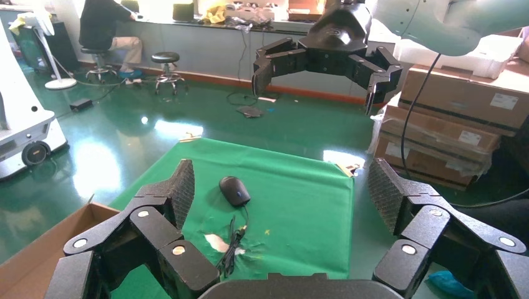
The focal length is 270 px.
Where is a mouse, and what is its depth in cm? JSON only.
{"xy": [234, 190], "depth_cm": 69.7}
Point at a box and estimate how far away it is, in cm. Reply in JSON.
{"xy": [26, 271], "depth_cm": 51.2}
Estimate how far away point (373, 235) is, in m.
1.63
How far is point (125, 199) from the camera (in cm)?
69.7
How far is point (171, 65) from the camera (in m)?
3.69
